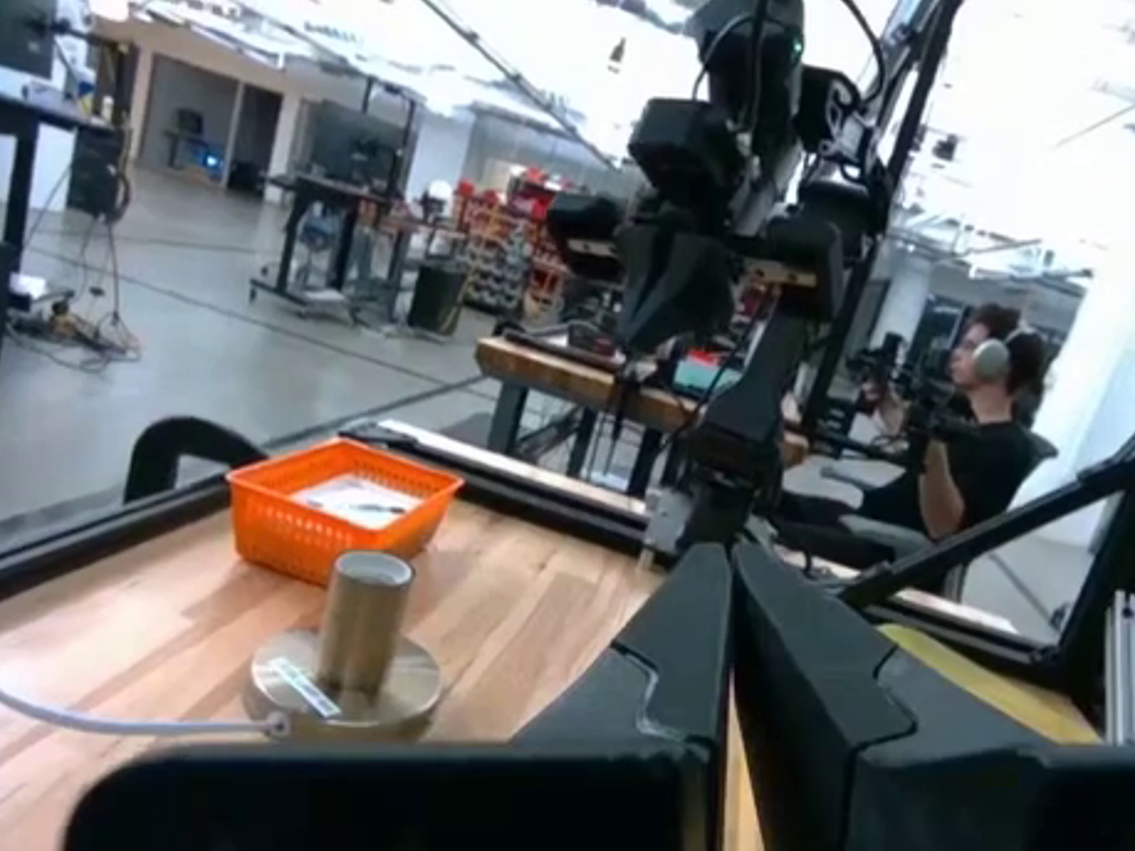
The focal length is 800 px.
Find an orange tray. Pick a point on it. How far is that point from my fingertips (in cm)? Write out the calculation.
Where the fingertips would meet: pixel (745, 588), depth ≈ 11.0 cm
Orange tray: pixel (295, 538), depth ≈ 52.8 cm
Forward = object depth - fingertip depth = 52.8 - 11.0 = 41.8 cm
Right of the fingertips ≈ -25.8 cm
Down from the fingertips ≈ 4.0 cm
Straight-line distance = √(forward² + right² + down²) = √(41.8² + (-25.8)² + 4.0²) = 49.3 cm
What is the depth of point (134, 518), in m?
0.516
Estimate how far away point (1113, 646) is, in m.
0.709
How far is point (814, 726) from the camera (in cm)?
6.7
